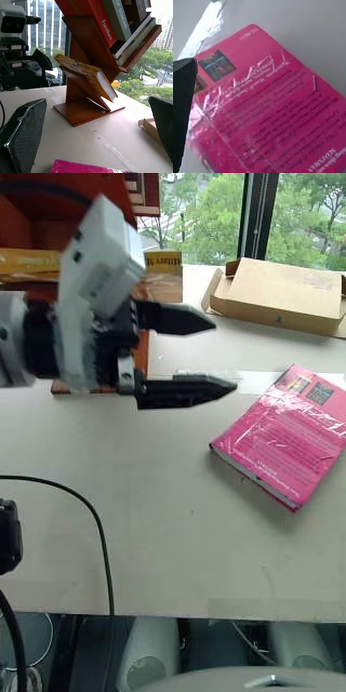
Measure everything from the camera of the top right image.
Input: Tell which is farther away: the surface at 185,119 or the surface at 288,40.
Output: The surface at 288,40.
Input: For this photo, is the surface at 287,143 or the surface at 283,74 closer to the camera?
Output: The surface at 287,143.
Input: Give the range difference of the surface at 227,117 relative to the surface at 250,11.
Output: Roughly -16 centimeters.
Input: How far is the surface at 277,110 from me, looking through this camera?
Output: Roughly 32 centimeters.
